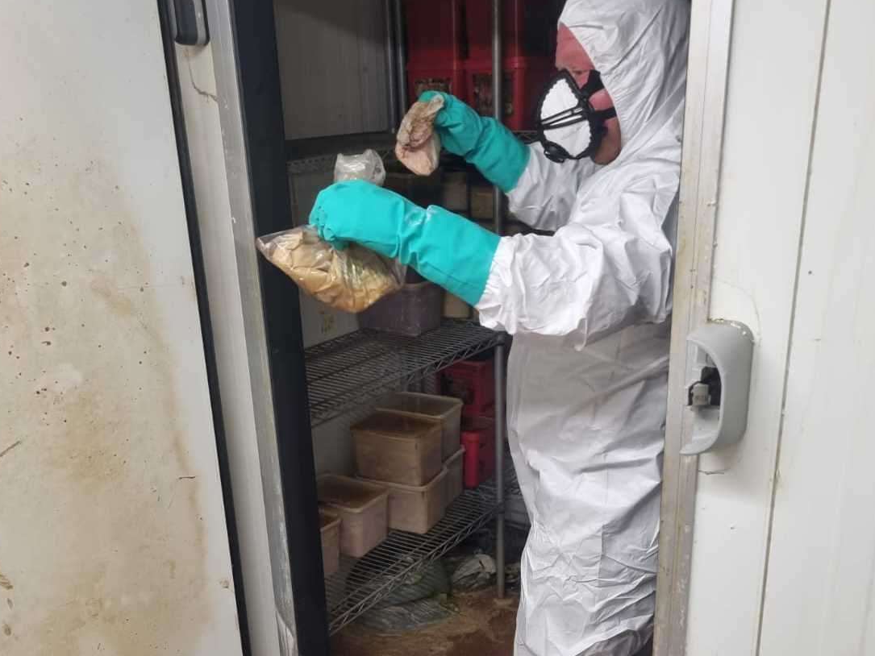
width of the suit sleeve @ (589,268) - 0.2 m
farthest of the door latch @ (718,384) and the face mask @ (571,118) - The face mask
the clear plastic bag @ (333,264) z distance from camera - 1.7 m
